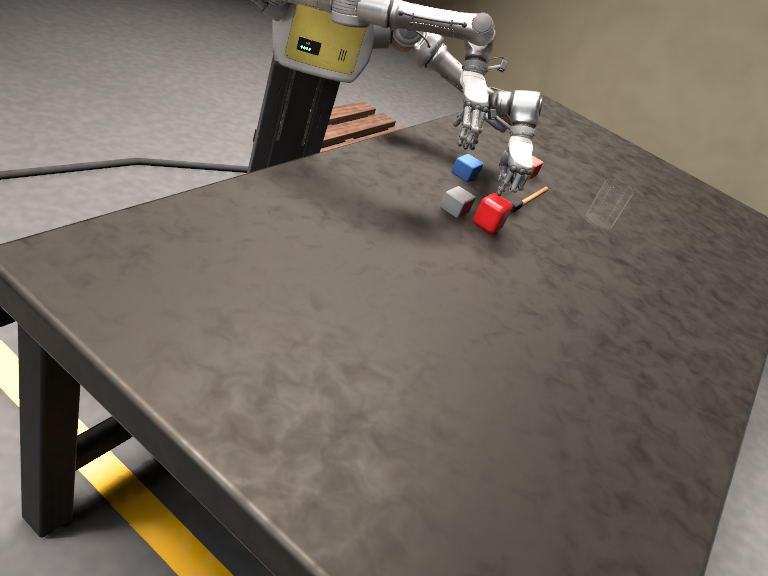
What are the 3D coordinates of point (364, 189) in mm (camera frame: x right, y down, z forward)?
(-53, -268, 1769)

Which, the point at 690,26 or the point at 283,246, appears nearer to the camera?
the point at 283,246

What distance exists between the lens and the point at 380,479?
1.037 m

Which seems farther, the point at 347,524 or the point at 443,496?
the point at 443,496

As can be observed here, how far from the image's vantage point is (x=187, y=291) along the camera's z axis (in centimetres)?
123.5

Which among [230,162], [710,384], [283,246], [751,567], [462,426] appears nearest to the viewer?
[462,426]

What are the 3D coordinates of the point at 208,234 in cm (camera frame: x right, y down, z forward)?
(-37.6, -11.5, 139.3)

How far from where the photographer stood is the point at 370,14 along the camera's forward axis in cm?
158.1

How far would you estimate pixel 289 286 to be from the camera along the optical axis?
1343 millimetres

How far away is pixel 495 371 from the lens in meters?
1.340

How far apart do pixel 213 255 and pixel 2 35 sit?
3211mm

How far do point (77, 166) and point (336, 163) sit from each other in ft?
5.253

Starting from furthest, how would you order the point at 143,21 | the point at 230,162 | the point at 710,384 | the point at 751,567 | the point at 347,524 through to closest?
the point at 143,21 > the point at 230,162 > the point at 751,567 > the point at 710,384 > the point at 347,524

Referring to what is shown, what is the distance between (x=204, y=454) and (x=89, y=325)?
0.319 metres

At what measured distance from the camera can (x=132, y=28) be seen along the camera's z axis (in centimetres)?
429.5

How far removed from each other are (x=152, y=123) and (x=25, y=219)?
3.550 feet

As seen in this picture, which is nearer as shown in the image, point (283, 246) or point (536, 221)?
point (283, 246)

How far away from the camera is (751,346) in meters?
1.771

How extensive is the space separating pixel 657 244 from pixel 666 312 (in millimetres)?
413

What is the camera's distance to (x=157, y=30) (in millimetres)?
4402

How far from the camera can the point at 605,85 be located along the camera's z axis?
5190 mm

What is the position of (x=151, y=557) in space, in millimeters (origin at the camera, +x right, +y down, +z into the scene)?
(-601, 697, 1680)

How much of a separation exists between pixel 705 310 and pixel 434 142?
985 mm
